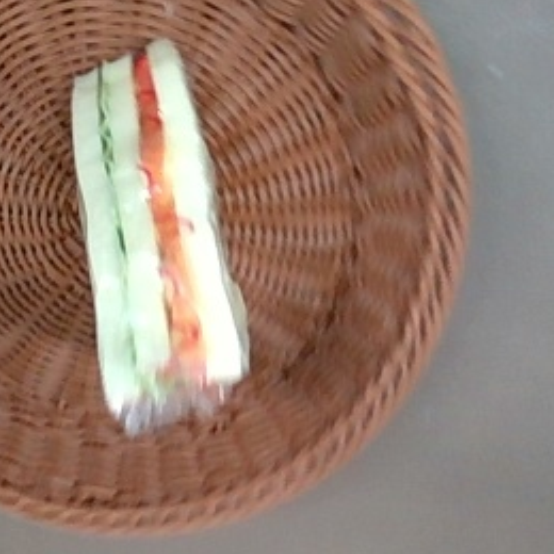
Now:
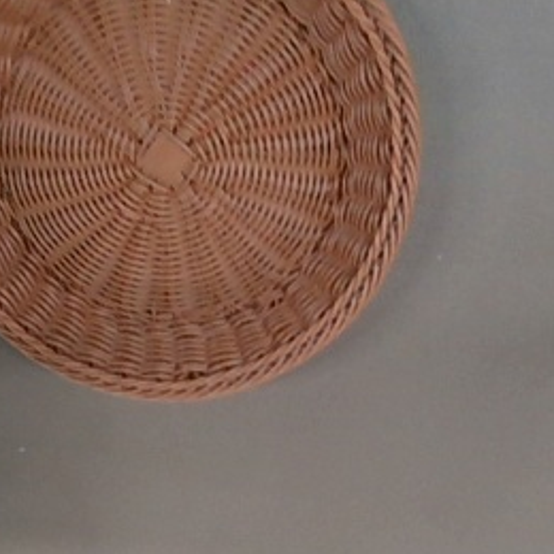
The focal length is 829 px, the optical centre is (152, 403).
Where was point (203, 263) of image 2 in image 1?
hidden
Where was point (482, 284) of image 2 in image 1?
[469, 457]
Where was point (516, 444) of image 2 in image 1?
out of view
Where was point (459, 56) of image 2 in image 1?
[516, 182]
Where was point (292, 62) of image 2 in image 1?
[312, 138]
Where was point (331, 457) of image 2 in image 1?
out of view
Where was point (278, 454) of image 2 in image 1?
out of view
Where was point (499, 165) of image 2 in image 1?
[528, 325]
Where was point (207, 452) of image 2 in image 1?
out of view
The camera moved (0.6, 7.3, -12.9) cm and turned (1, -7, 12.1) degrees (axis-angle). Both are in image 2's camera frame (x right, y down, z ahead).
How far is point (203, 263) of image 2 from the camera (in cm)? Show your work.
In image 1: hidden, so can't triangulate
Depth by eye ≈ 54.5 cm
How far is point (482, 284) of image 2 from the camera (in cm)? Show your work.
In image 1: (469, 457)
Lens distortion: small
Without the rotation = (469, 457) rotated by (-1, 7, -12.1) degrees = (597, 392)
Shift in x = 597 − 482 = 115 px
Pixels from centre = 597 − 152 = 445 px
Depth = (focal length × move right − pixels from centre × move ahead) ÷ shift = (829 × 0.6 − 445 × (-12.9)) ÷ 115 = (497.4 − (-5740.5)) ÷ 115 = 6237.9 ÷ 115 = 54.2 cm
